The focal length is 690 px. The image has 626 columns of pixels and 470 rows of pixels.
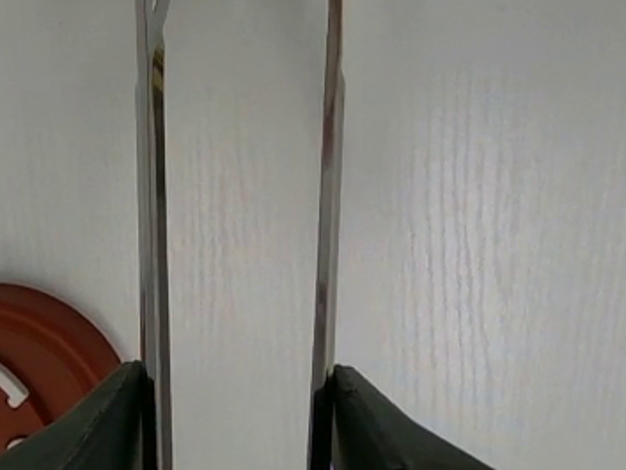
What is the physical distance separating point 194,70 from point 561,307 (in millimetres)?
166

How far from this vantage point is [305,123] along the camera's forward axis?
0.862ft

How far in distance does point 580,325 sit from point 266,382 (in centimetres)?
12.6

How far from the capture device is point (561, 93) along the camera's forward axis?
25.7cm

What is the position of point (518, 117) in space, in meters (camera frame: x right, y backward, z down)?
(0.073, -0.259, -0.041)

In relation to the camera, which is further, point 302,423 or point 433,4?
point 302,423

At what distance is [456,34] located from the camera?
254 mm

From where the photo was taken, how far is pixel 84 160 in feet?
0.882

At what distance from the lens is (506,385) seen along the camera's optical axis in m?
0.280

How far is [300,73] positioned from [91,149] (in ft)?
0.283

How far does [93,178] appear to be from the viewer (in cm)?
27.0

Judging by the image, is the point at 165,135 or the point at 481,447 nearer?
the point at 165,135

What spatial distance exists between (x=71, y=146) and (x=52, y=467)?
20.4 cm

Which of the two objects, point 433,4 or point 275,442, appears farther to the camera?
point 275,442

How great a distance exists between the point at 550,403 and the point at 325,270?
10.6 centimetres

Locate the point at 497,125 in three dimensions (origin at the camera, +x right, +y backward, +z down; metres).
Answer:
(0.066, -0.260, -0.039)

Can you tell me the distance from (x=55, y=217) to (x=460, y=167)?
15.9 centimetres

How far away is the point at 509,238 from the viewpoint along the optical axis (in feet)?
0.881

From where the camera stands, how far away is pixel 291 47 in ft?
0.844

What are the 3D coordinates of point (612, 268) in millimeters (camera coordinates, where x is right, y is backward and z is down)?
(112, -269, 13)

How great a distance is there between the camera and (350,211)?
0.882 feet
